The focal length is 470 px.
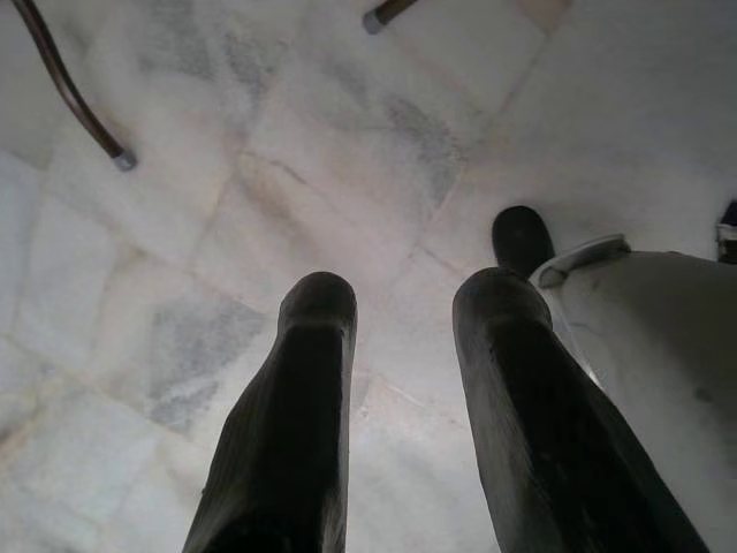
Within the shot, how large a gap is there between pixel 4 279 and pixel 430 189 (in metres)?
0.675

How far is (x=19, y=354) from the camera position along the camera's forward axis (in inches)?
29.52

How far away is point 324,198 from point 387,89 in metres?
0.160

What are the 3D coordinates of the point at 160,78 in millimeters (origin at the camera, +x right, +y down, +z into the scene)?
(-290, -269, 639)

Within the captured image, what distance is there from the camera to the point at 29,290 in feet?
2.385

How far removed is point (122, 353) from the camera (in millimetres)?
713

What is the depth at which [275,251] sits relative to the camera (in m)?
0.644

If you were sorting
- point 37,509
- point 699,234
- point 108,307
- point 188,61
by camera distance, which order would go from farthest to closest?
point 37,509 → point 108,307 → point 188,61 → point 699,234

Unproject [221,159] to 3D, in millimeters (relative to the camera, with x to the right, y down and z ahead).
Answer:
(-206, -159, 642)

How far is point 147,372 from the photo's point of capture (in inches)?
27.97

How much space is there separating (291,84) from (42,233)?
44.8cm

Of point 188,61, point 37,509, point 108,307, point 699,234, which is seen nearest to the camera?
point 699,234

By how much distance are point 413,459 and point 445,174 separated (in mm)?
395

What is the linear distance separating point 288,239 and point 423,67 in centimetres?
28.0

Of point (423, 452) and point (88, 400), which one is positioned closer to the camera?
point (423, 452)

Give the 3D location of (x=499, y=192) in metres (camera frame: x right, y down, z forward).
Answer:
(0.159, -0.103, 0.589)

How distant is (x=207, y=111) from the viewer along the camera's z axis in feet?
2.079

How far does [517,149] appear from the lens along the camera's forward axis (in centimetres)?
58.3

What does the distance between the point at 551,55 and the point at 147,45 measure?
52.7 centimetres

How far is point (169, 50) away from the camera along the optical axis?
0.630 m

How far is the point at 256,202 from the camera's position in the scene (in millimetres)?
638

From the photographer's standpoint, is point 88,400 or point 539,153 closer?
point 539,153
